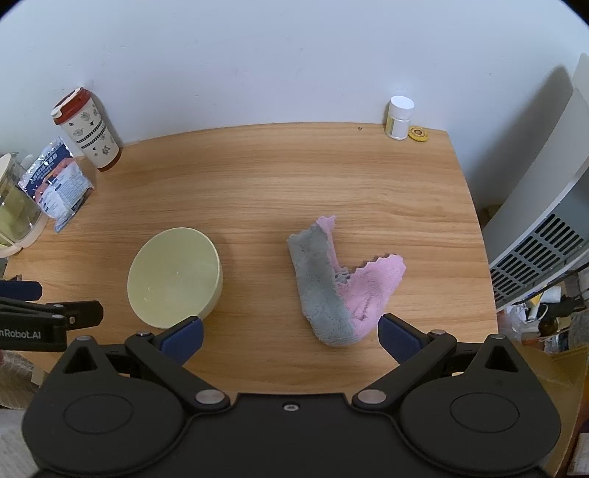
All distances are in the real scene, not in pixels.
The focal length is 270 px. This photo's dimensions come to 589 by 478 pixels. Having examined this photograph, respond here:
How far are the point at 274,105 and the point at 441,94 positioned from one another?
28.8cm

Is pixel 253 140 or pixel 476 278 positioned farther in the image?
pixel 253 140

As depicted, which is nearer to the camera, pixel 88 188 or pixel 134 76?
pixel 134 76

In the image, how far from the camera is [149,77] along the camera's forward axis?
35.5 cm

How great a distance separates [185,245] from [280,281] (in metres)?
0.128

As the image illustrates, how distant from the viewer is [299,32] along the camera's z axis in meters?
0.291

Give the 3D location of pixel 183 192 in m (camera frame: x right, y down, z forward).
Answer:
(-0.198, -0.104, 0.433)

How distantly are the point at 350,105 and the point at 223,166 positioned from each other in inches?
9.54

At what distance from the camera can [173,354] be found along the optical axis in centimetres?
9.9

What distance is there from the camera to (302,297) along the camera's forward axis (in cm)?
30.5

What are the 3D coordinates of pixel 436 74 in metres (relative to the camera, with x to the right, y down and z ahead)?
(0.215, -0.282, 0.325)

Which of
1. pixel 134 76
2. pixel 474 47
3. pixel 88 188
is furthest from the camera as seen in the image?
pixel 88 188

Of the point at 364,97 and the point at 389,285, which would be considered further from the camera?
the point at 364,97

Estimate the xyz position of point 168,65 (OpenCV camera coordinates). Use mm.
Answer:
(-218, -313, 340)

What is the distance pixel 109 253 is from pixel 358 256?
413mm

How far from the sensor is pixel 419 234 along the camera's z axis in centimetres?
35.8

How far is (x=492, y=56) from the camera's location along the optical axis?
264mm

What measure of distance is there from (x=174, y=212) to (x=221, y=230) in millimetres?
99

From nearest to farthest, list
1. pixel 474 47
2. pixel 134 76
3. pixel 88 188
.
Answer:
pixel 474 47 < pixel 134 76 < pixel 88 188

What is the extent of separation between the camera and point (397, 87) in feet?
1.194

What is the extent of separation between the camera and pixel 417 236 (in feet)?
1.173

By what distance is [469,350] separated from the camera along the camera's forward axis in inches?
3.18

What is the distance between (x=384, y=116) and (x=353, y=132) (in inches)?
2.60
